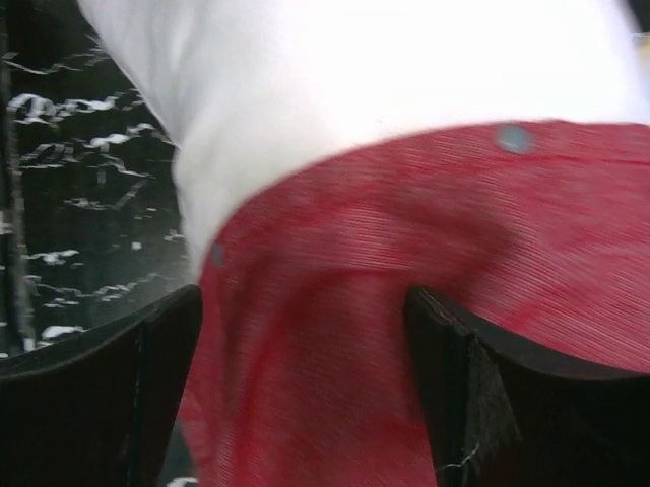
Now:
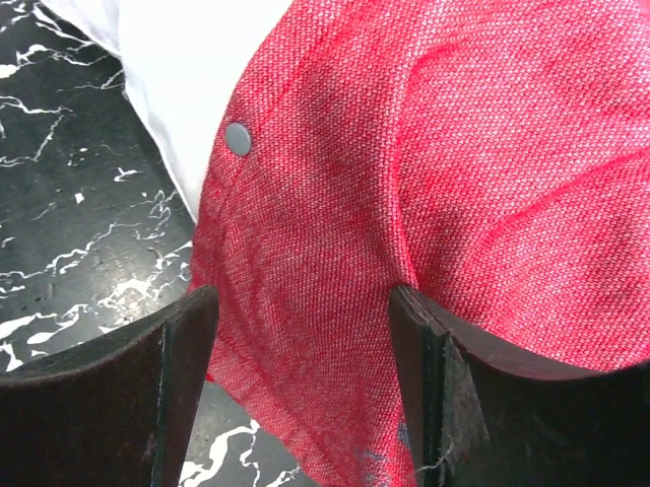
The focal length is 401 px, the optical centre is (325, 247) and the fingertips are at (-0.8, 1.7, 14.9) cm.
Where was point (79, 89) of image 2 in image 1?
[164, 162]
